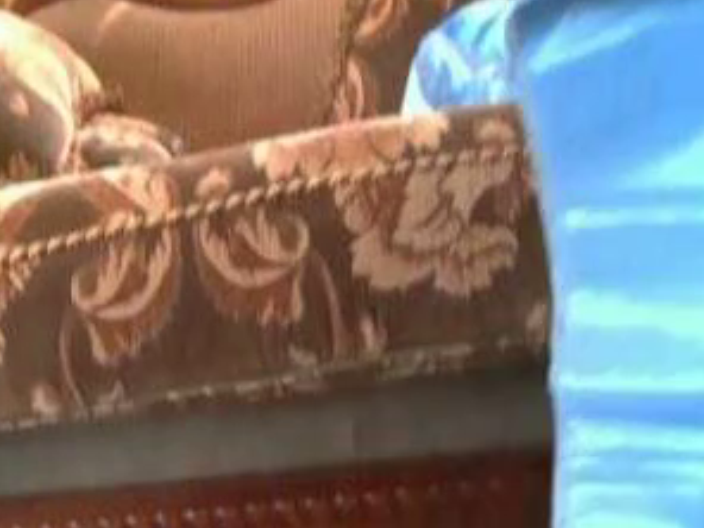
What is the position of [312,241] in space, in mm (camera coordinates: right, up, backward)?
(-47, 18, -888)

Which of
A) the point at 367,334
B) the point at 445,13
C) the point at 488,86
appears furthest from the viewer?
the point at 445,13

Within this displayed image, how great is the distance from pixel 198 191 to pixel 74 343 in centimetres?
20.0

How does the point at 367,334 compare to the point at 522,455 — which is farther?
the point at 522,455

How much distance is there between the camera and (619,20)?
24.7cm

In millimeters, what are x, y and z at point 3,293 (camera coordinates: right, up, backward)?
(-417, -26, -883)

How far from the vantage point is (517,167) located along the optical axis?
2.960 ft

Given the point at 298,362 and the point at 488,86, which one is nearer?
the point at 298,362

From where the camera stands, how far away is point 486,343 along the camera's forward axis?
89.4 centimetres

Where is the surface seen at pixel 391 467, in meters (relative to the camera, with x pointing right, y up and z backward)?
(0.048, -0.198, -0.997)

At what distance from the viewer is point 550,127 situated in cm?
26.8

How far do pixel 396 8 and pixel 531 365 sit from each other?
698 millimetres

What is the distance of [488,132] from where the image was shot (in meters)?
0.92

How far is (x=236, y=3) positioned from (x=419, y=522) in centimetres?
112.6

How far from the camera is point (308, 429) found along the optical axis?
98.4cm

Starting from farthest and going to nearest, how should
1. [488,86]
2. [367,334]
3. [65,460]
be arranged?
[488,86] → [65,460] → [367,334]

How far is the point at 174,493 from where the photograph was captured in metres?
0.99

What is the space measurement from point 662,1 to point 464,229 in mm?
655

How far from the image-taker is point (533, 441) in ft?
3.30

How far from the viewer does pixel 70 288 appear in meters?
0.88

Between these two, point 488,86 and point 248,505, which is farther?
point 488,86

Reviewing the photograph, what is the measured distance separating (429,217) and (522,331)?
14.2cm

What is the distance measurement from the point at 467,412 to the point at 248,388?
11.23 inches
